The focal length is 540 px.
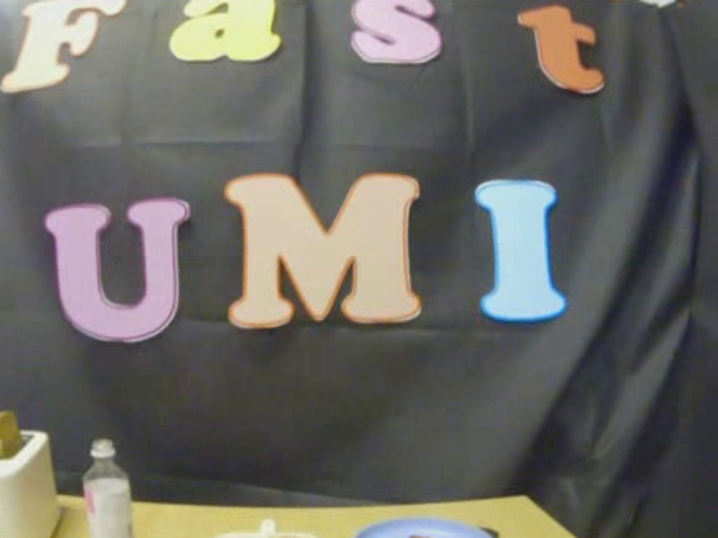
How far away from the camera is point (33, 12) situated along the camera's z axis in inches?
43.09

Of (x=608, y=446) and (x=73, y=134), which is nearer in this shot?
(x=608, y=446)

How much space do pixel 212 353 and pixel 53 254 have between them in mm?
416

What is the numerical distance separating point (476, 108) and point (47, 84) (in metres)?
0.962

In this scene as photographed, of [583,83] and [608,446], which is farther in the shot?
[583,83]

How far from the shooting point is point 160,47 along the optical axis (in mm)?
1086

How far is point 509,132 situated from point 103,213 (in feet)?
2.786

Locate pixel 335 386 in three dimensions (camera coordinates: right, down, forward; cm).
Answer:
(-4.0, 24.5, 96.0)

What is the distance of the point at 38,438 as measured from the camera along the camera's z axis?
0.661 metres

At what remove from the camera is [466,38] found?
1.116 m

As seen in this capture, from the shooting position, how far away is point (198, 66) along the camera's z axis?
1073 mm

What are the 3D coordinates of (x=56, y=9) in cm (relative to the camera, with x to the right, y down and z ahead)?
(-73.8, -83.7, 110.0)

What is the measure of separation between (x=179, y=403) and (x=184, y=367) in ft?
0.266

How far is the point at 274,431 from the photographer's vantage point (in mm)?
941

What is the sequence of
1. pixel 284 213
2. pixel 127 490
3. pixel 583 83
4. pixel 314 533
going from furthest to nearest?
1. pixel 583 83
2. pixel 284 213
3. pixel 314 533
4. pixel 127 490

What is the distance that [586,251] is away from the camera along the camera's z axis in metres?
1.021

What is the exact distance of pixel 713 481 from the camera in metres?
0.802

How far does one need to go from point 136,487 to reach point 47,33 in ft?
4.166

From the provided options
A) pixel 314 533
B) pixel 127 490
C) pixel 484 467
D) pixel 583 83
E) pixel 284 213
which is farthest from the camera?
pixel 583 83

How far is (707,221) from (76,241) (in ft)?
4.366

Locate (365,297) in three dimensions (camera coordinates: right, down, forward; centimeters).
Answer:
(1.2, 6.0, 98.7)

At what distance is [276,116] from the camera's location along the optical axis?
1.053m

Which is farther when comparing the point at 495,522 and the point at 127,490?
the point at 495,522
